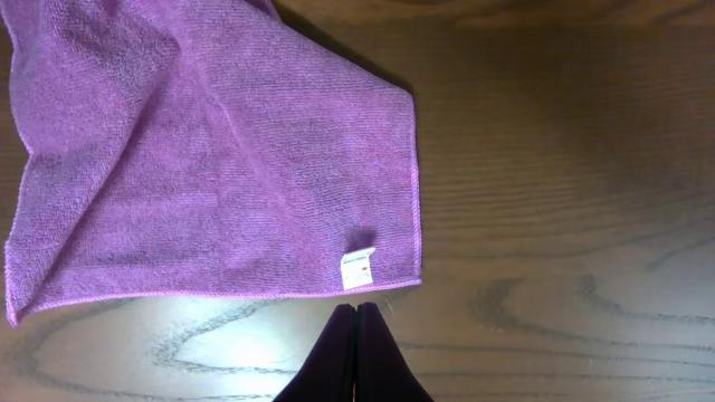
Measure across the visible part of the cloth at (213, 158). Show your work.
Real size: about 24.1 cm
Edge pixels: (28, 162), (415, 155)
Apparent size = sqrt((415 - 28)^2 + (162 - 155)^2) = 387 px
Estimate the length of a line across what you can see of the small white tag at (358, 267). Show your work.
Real size: about 2.4 cm
Edge pixels: (356, 251), (362, 285)
Apparent size = sqrt((362 - 356)^2 + (285 - 251)^2) = 35 px
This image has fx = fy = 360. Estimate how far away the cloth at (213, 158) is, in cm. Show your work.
Distance = focal length * real size / apparent size = 360 * 24.1 / 387 = 22.4 cm
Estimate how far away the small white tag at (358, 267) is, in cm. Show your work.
Distance = focal length * real size / apparent size = 360 * 2.4 / 35 = 24.7 cm
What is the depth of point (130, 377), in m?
0.254
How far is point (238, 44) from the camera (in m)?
0.206
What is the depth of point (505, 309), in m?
0.268
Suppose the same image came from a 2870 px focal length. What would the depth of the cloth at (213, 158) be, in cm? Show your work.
Distance = focal length * real size / apparent size = 2870 * 24.1 / 387 = 178.7 cm
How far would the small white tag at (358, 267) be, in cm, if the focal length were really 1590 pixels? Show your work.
Distance = focal length * real size / apparent size = 1590 * 2.4 / 35 = 109.0 cm
